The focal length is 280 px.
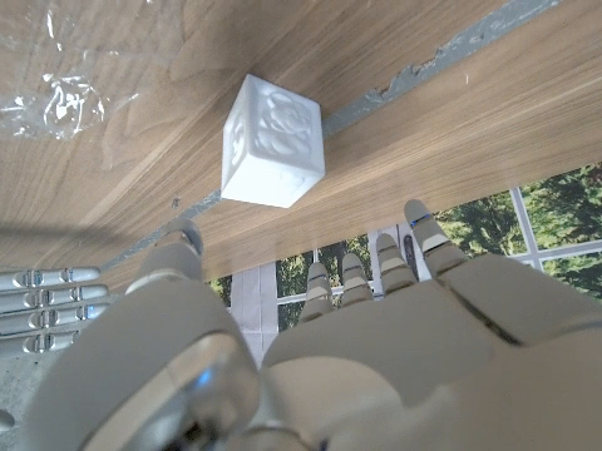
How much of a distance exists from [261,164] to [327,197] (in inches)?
7.15

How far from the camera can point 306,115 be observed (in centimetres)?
18.4

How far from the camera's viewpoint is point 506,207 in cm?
34.8

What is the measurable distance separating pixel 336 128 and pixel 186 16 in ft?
0.388

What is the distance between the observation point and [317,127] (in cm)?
18.6

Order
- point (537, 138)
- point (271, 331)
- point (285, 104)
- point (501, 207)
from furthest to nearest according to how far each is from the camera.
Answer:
point (271, 331) > point (501, 207) > point (537, 138) > point (285, 104)

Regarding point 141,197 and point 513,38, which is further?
point 141,197

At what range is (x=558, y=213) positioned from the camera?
1.023ft

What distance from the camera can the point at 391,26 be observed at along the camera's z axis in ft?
0.488

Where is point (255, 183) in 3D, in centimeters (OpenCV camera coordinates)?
(-2.8, -2.4, 17.6)

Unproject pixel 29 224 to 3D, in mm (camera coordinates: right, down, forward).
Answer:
(-320, 0, 348)

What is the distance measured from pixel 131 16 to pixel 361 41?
11.5cm

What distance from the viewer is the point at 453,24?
149mm

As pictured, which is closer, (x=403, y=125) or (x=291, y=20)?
(x=291, y=20)

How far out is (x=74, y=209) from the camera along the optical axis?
12.59 inches

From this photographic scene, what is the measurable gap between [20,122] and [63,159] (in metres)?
0.043

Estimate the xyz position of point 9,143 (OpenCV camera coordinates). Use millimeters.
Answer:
(-211, -55, 216)

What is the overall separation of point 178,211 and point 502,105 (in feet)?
1.095

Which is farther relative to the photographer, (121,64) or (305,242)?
(305,242)

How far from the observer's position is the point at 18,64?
0.521 feet

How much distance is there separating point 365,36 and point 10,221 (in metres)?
0.417

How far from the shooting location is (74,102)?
18.4 centimetres

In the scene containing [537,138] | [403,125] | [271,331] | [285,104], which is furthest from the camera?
[271,331]
